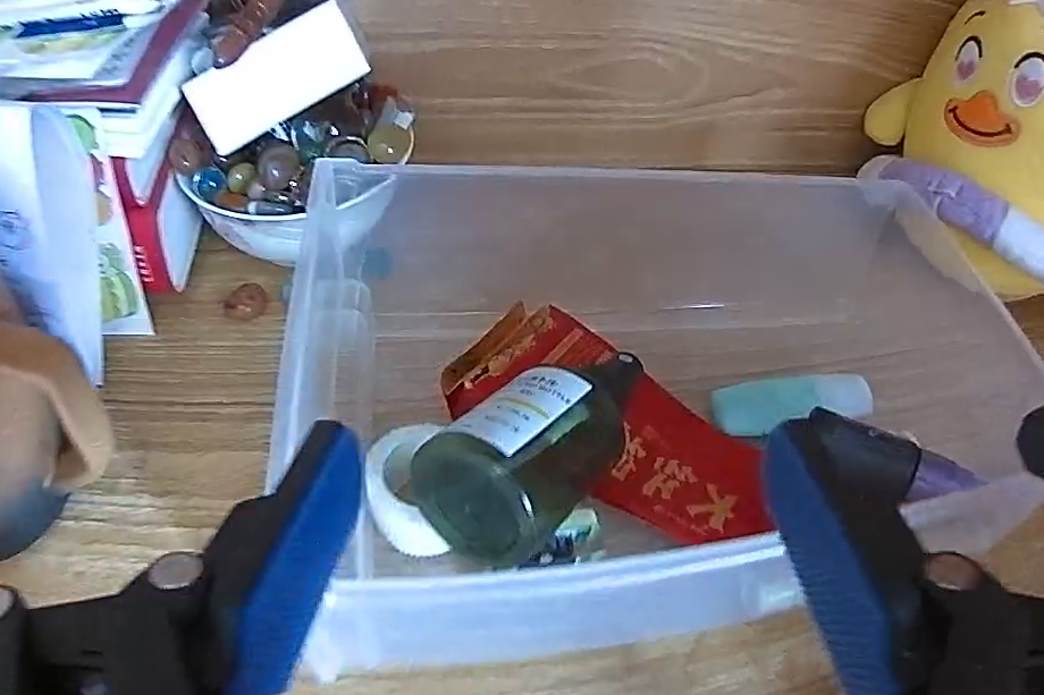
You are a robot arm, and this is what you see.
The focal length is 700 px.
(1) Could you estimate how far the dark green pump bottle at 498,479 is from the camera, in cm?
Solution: 16.6
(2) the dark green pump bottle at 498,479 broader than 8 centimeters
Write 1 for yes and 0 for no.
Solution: 0
